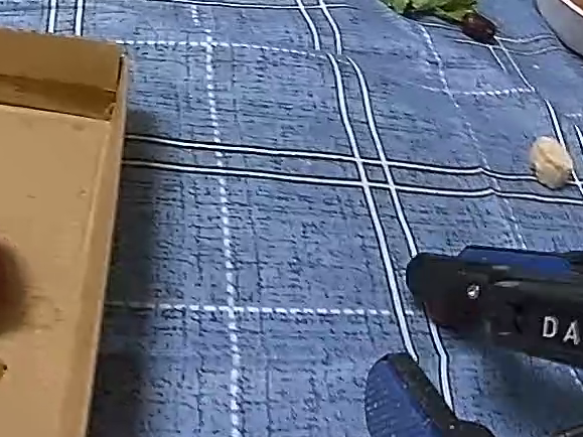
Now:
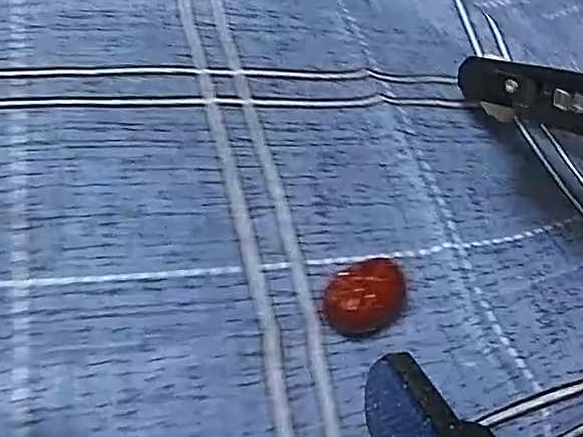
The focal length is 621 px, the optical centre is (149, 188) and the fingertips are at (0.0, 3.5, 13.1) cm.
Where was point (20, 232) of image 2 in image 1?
[228, 271]
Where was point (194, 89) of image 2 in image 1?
[352, 173]
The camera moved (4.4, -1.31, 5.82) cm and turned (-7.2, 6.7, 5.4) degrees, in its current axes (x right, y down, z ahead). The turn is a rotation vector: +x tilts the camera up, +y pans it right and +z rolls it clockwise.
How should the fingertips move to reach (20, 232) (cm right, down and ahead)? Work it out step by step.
Match in image 1: (228, 271)
Lens distortion: small
With the camera's turn undone = (228, 271) rotated by (7.2, -6.7, -5.4) degrees = (158, 188)
Shift in x = 158 - 20 = 138 px
Pixels from centre = 158 - 149 = 9 px
Depth = (focal length × move right - pixels from centre × move ahead) / shift = (621 × 4.4 - 9 × 5.82) / 138 = (2732.4 - 52.38) / 138 = 2680.02 / 138 = 19.4 cm
Right of the camera = (x - centre x) × depth / focal length = (20 - 149) × 19.4 / 621 = -4.0 cm
Down from the camera = (y - centre y) × depth / focal length = (232 - 188) × 19.4 / 621 = 1.4 cm
Offset = (right, down, depth) - fingertips = (-4.0, 1.4, 19.4) - (0.0, 3.5, 13.1) = (-4.0, -2.1, 6.3) cm
Between the fingers? no
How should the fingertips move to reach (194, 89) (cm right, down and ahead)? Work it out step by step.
Match in image 1: (352, 173)
Lens distortion: too large to triangulate
Estimated depth ≈ 23.4 cm
Right of the camera = (x - centre x) × depth / focal length = (194 - 149) × 23.4 / 621 = 1.7 cm
Down from the camera = (y - centre y) × depth / focal length = (89 - 188) × 23.4 / 621 = -3.7 cm
Offset = (right, down, depth) - fingertips = (1.7, -3.7, 23.4) - (0.0, 3.5, 13.1) = (1.7, -7.2, 10.3) cm
Between the fingers? no
